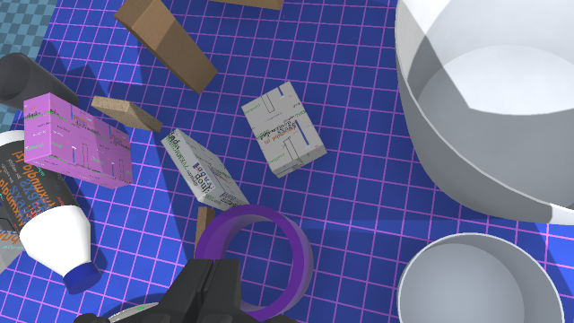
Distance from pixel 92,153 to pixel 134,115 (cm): 5 cm
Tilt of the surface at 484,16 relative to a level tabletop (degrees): 81 degrees
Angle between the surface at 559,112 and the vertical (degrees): 90 degrees
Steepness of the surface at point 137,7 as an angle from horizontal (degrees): 0 degrees
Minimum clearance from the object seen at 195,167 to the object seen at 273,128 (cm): 4 cm
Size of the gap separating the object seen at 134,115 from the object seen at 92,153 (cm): 1 cm
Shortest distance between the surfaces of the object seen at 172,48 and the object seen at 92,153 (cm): 8 cm
